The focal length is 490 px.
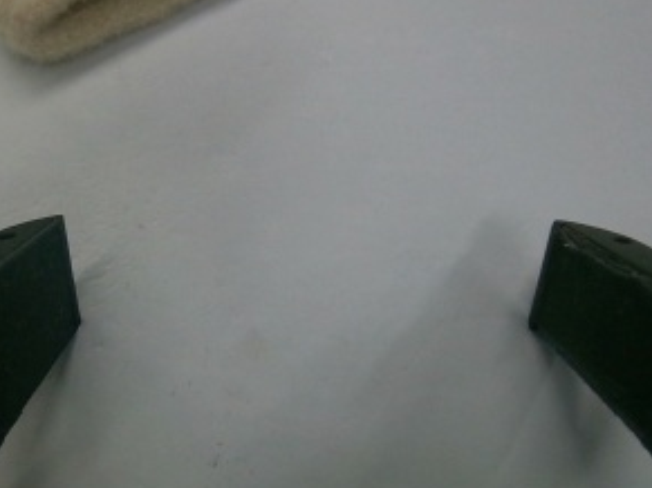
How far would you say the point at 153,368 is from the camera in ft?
0.298

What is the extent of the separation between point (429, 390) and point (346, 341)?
0.018 m

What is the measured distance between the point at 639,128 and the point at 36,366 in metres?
0.147

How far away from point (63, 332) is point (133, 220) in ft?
0.095

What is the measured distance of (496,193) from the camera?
11.8 centimetres

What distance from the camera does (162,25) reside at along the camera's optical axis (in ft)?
0.421

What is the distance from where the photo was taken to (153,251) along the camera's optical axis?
101mm

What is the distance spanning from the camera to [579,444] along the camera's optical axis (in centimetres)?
9.6

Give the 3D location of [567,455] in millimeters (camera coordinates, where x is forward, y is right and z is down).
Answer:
(94, 45, 39)

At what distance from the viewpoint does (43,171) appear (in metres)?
0.106

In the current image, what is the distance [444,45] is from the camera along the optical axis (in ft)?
0.451

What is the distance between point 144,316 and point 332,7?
100mm

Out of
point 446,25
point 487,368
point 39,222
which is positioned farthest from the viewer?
point 446,25

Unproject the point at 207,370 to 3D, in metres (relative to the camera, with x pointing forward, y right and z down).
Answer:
(0.092, -0.023, 0.025)

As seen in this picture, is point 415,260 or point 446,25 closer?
point 415,260

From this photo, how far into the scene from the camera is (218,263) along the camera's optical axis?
0.334 feet

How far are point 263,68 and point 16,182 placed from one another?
66 millimetres

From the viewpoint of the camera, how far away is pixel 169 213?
0.345 feet

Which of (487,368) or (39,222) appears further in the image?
(487,368)

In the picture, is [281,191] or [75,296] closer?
[75,296]

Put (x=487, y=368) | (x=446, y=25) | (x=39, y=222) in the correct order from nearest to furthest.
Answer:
1. (x=39, y=222)
2. (x=487, y=368)
3. (x=446, y=25)

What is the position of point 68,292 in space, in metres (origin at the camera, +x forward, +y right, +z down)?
(0.083, -0.046, 0.009)

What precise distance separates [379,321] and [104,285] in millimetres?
57
